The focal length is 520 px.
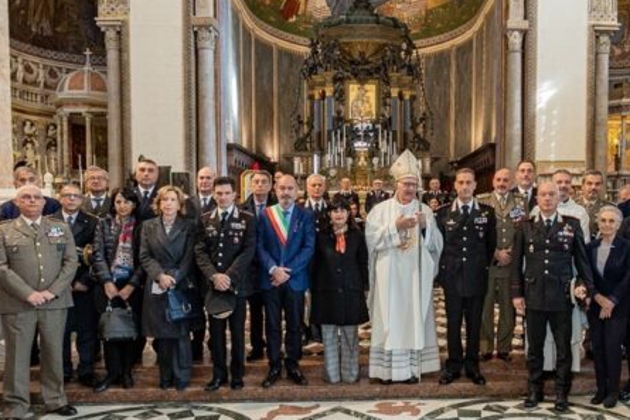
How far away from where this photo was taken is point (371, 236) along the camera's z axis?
480 centimetres

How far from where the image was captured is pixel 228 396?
474 centimetres

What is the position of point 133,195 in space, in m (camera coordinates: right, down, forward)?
(-1.70, -0.15, 4.97)

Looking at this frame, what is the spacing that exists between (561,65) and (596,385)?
999 cm

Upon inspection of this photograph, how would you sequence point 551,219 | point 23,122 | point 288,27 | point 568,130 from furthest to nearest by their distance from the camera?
point 288,27 → point 23,122 → point 568,130 → point 551,219

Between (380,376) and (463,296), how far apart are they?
41.4 inches

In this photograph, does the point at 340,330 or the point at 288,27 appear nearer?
the point at 340,330

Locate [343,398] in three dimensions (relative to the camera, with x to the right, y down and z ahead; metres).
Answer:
(0.25, 1.62, 4.77)

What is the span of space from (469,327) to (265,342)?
209 centimetres

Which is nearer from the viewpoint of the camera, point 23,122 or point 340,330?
point 340,330

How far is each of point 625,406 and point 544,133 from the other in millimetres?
9387

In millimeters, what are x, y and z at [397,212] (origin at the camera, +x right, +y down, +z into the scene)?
(752, 8, 4760)

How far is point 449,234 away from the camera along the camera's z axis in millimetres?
4762

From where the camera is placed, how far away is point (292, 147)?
21142mm

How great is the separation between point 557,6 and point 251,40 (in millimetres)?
10363

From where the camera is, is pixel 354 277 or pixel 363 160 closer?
pixel 354 277

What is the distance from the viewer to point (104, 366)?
17.3 ft

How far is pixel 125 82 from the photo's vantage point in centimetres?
1266

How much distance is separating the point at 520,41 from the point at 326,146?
8937 millimetres

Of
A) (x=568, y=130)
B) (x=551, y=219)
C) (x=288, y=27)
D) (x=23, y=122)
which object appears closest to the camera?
(x=551, y=219)

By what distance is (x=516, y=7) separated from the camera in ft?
41.4

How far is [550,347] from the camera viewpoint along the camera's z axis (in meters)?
4.82

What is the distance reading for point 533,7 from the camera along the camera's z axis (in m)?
12.4
